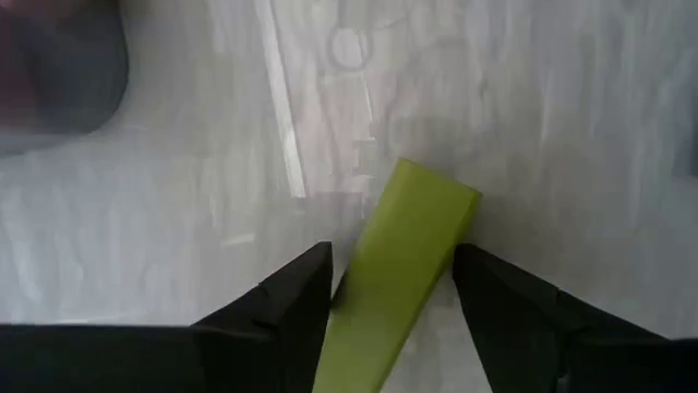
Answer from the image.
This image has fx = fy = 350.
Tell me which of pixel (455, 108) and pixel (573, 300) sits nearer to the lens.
pixel (573, 300)
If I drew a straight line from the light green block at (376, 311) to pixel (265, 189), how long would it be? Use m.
around 0.050 meters
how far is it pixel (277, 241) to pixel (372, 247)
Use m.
around 0.034 meters
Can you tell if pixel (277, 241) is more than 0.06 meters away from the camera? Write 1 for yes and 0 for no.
1
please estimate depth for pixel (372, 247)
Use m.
around 0.095 meters
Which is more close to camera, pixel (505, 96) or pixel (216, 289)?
pixel (505, 96)
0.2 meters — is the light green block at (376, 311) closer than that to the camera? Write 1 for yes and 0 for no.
1
